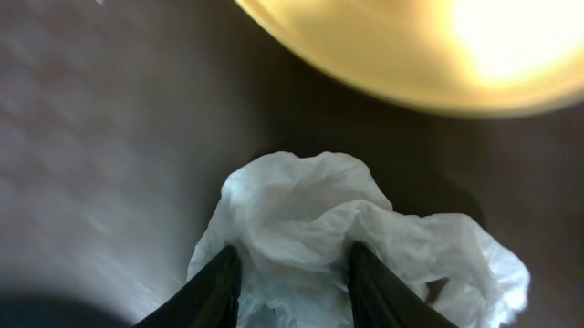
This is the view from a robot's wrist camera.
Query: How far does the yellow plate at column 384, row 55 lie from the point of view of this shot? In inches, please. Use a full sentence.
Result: The z-distance from the camera to the yellow plate at column 384, row 55 is 4.3 inches.
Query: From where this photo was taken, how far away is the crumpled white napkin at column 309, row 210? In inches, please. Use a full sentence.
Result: The depth at the crumpled white napkin at column 309, row 210 is 3.7 inches.
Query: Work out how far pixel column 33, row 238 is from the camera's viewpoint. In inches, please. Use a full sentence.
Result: The z-distance from the camera to pixel column 33, row 238 is 3.7 inches.
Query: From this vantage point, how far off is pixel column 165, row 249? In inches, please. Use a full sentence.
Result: The z-distance from the camera to pixel column 165, row 249 is 3.9 inches.
